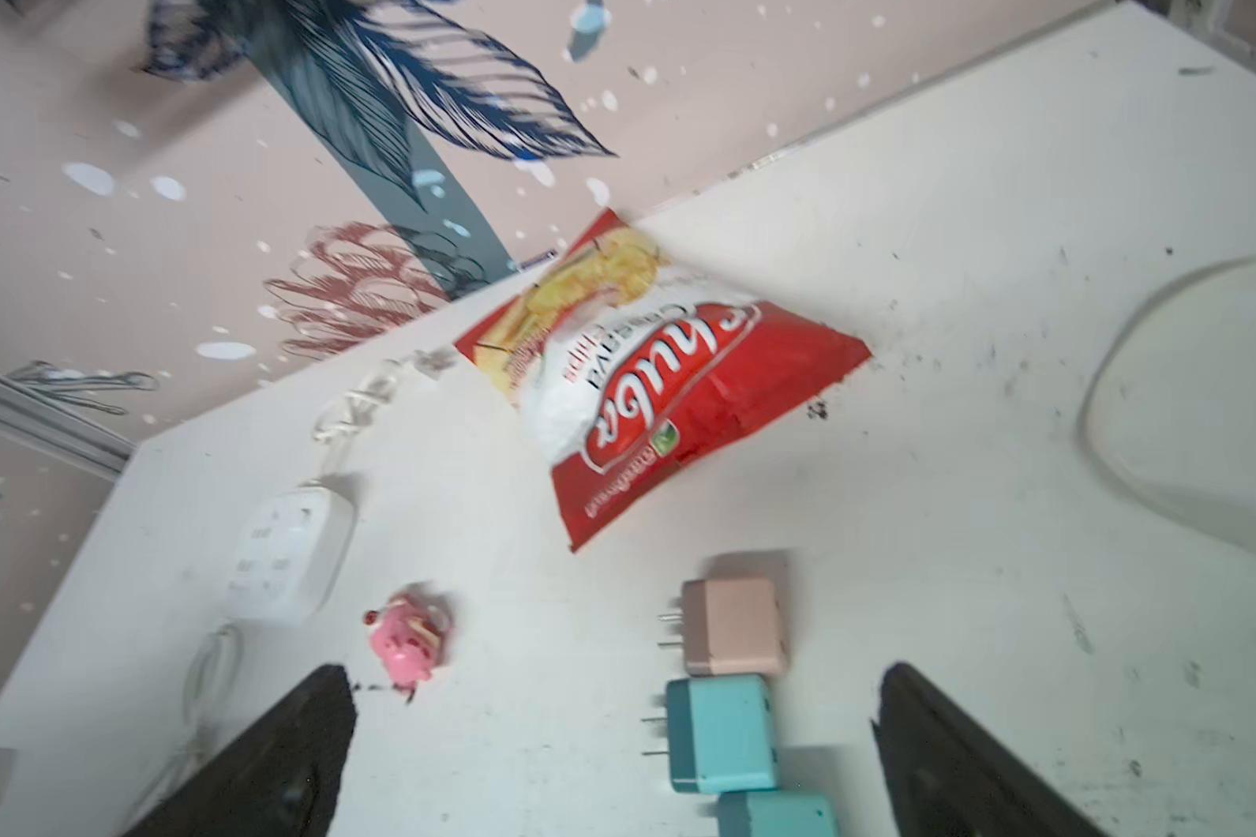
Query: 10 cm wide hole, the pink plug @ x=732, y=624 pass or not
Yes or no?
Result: yes
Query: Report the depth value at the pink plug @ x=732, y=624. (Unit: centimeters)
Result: 25.0 cm
